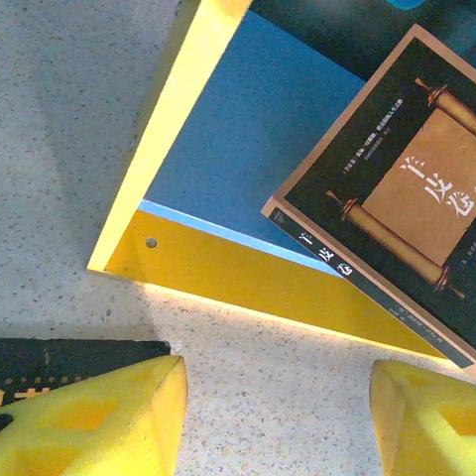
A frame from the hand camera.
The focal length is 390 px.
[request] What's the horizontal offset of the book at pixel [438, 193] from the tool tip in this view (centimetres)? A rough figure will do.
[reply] Estimate: 9 centimetres to the right.
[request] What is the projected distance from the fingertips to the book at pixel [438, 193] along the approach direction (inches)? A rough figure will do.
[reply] I'd say 6 inches.
